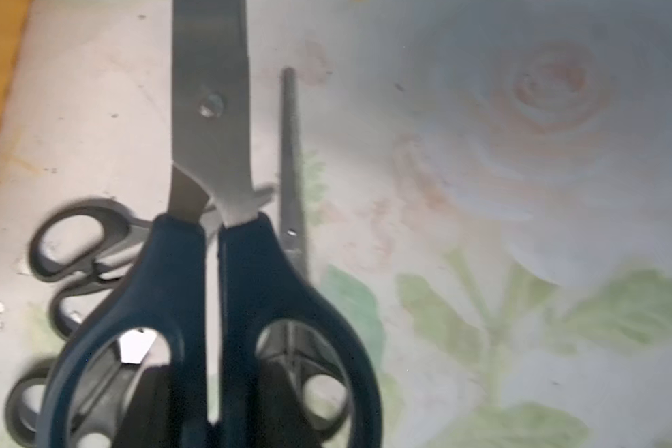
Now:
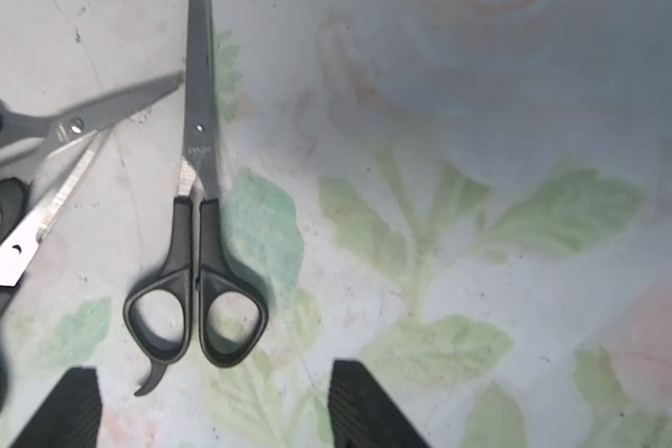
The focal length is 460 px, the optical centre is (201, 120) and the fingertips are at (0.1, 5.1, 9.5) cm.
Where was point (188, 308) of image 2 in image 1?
[285, 388]
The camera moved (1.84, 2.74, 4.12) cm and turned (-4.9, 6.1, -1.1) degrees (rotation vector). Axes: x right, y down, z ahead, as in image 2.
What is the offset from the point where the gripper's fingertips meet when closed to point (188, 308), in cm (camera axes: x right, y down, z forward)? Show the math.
Same point in image 1: (285, 388)
Lens distortion: small
With the camera's turn undone = (285, 388) rotated by (4.9, -6.1, 1.1) degrees = (228, 336)
Shift in x = 228 - 188 = 40 px
Pixels from centre = 228 - 201 = 27 px
Depth = (focal length * move right - pixels from centre * move ahead) / shift = (460 * 1.84 - 27 * 4.12) / 40 = (846.4 - 111.24) / 40 = 735.16 / 40 = 18.4 cm
Right of the camera ≈ -0.5 cm
Down from the camera ≈ 7.0 cm
Offset = (right, down, depth) - fingertips = (-0.5, 7.0, 18.4) - (0.1, 5.1, 9.5) = (-0.6, 1.9, 8.9) cm
Between the fingers? no
